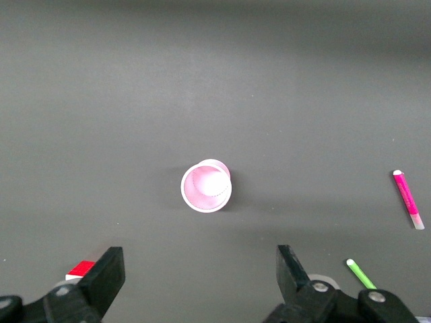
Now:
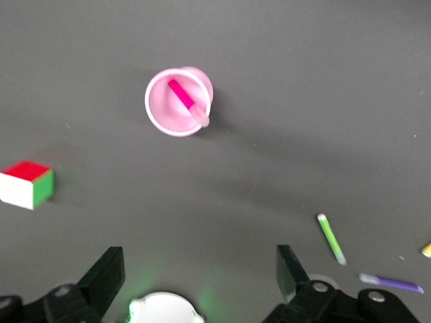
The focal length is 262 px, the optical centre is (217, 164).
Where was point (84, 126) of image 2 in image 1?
[132, 221]
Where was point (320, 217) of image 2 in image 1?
[348, 262]
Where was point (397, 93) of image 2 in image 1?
[374, 144]
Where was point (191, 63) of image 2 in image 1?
[210, 156]
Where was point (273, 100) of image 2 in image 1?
[278, 170]
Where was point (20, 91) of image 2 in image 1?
[82, 203]
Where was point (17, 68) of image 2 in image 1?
[80, 186]
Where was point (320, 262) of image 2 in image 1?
hidden
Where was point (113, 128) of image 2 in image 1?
[155, 218]
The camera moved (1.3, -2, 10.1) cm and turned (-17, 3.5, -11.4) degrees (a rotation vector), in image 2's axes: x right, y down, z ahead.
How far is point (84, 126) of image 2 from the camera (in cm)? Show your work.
Match in image 1: (132, 221)
Lens distortion: small
Without the rotation = (132, 221) rotated by (17, -3.5, 11.4) degrees = (113, 123)
Parallax in x = 113 − 84 = 29 px
Pixels from centre = 113 − 217 = -104 px
Depth = (focal length × move right − pixels from centre × move ahead) ÷ parallax = (262 × 1.3 − (-104) × 10.1) ÷ 29 = (340.6 − (-1050.4)) ÷ 29 = 1391 ÷ 29 = 48.0 cm
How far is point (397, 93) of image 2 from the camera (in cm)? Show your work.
Match in image 1: (374, 144)
Lens distortion: small
Without the rotation = (374, 144) rotated by (17, -3.5, 11.4) degrees = (369, 96)
Parallax in x = 369 − 397 = -28 px
Pixels from centre = 369 − 217 = 152 px
Depth = (focal length × move right − pixels from centre × move ahead) ÷ parallax = (262 × 1.3 − 152 × 10.1) ÷ (-28) = (340.6 − 1535.2) ÷ (-28) = -1194.6 ÷ (-28) = 42.7 cm
